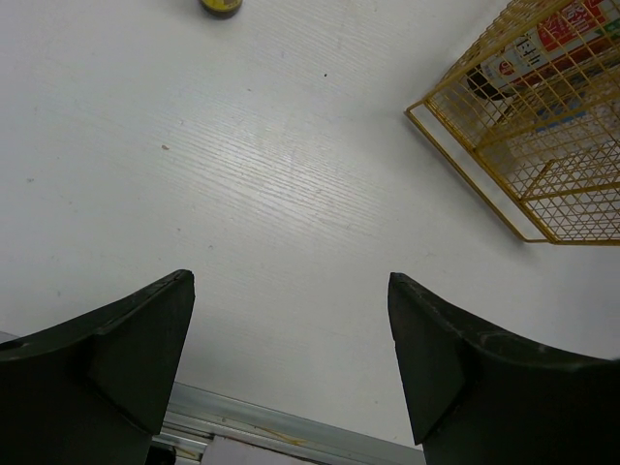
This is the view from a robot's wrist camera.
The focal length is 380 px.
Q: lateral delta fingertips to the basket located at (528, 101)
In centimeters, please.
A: I'd say 22.4 centimeters to the right.
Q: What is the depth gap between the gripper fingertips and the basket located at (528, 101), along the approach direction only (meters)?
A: 0.254 meters more.
